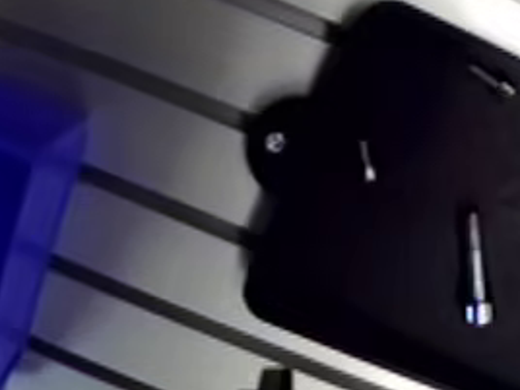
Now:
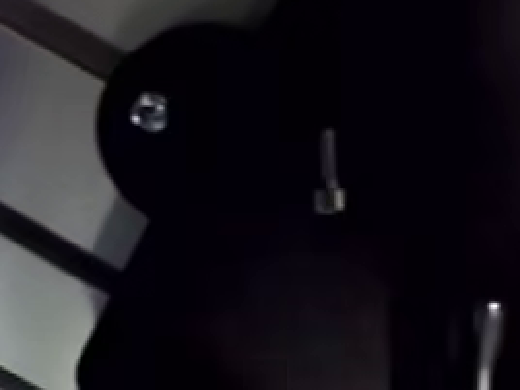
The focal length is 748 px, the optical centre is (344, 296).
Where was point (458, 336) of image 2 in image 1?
[446, 240]
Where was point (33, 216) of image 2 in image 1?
[209, 211]
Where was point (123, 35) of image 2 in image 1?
[253, 107]
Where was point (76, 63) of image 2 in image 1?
[227, 124]
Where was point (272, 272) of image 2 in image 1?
[344, 220]
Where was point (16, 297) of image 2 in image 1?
[198, 262]
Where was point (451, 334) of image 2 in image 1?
[442, 240]
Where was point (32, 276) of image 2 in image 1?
[207, 247]
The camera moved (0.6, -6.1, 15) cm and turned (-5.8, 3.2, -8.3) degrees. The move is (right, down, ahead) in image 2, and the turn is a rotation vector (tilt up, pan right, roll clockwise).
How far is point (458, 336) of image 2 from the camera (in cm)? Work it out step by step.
In image 1: (446, 240)
Lens distortion: small
Corrected for the turn = (446, 240) rotated by (5.8, -3.2, 8.3) degrees = (417, 176)
Parallax in y = 176 - 336 = -160 px
Pixels from centre = 176 - 296 = -120 px
Depth = (focal length * move down - pixels from centre * move ahead) / parallax = (748 * (-6.1) - (-120) * 15) / (-160) = (-4562.8 - (-1800)) / (-160) = -2762.8 / (-160) = 17.3 cm
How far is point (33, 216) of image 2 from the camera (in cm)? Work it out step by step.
In image 1: (209, 211)
Lens distortion: too large to triangulate
Depth ≈ 17.0 cm
